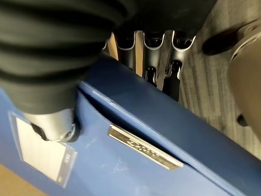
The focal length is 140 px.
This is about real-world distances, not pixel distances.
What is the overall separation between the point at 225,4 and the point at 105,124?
0.658 meters

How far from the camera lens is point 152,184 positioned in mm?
89

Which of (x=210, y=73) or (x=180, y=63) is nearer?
(x=180, y=63)

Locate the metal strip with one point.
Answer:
(142,147)

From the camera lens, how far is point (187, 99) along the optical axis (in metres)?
0.729

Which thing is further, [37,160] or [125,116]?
[37,160]

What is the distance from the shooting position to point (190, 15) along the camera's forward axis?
0.076 m

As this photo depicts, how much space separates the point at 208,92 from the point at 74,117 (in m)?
0.720

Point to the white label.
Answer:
(41, 154)

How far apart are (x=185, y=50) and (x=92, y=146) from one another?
11.4 cm

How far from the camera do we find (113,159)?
0.090 meters

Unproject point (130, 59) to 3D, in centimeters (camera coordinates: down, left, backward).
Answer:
(-3.9, 0.0, -14.1)

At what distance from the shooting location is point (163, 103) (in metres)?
0.089

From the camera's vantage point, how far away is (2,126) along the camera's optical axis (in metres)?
0.126

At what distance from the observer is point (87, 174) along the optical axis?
4.55 inches

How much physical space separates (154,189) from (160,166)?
0.027 metres

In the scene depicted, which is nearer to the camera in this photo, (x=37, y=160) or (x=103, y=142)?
(x=103, y=142)

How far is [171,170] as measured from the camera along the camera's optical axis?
7.6 centimetres

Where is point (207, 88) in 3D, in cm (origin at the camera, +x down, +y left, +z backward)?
(-4.4, -35.6, -67.3)
